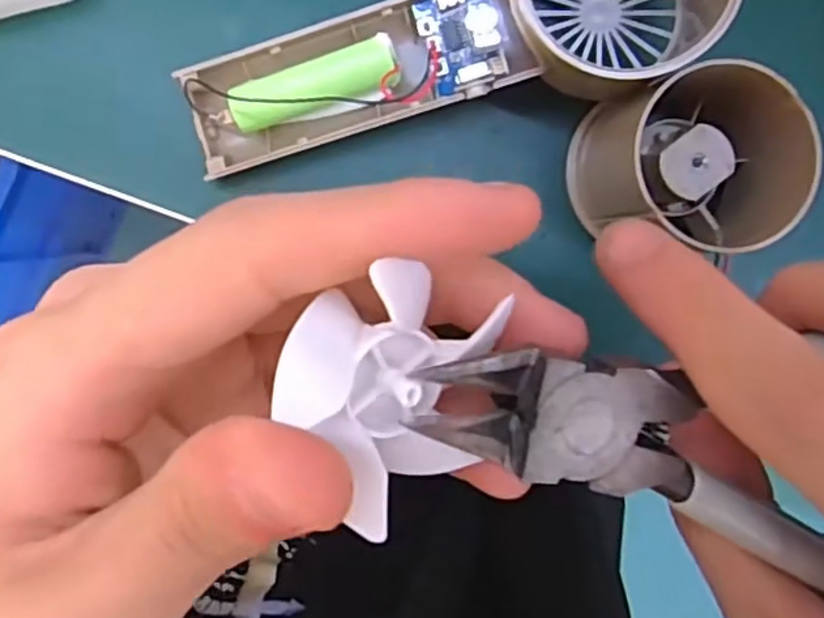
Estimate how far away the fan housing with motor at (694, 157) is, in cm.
22.1
